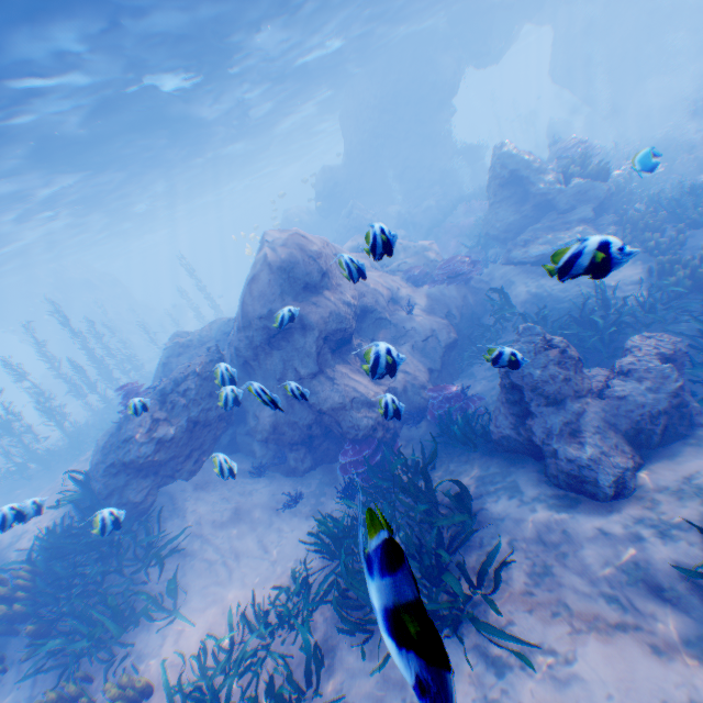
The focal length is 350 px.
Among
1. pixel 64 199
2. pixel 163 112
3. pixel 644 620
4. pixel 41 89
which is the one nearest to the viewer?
pixel 644 620

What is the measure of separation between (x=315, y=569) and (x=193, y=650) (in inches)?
98.3

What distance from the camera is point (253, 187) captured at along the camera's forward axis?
5453cm

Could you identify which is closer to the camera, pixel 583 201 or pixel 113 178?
pixel 583 201

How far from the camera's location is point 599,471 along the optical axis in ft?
17.2

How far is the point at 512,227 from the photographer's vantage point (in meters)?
13.9

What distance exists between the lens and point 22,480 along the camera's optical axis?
17.5 meters

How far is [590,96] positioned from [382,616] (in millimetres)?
40024

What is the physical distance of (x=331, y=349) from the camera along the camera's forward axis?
9172 mm

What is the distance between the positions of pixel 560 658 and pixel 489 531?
5.86 ft

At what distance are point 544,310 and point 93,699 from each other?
13139 millimetres

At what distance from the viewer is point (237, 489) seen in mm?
9531

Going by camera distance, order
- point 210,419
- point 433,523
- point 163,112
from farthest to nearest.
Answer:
point 163,112
point 210,419
point 433,523

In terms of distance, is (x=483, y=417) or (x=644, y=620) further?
(x=483, y=417)

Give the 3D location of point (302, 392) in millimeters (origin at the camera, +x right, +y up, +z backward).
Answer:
(-639, -538, -4594)

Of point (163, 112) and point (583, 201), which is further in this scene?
point (163, 112)

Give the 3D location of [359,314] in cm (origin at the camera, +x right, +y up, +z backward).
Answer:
(25, 110, -1053)

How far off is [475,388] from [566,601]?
21.0ft

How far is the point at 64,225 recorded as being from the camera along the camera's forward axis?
2652 cm

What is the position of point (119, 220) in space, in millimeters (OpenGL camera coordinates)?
(-21894, 12370, -33125)

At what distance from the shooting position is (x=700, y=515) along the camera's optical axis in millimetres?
4480

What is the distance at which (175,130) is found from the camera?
19.8 meters

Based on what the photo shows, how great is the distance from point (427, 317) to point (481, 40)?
1048 inches
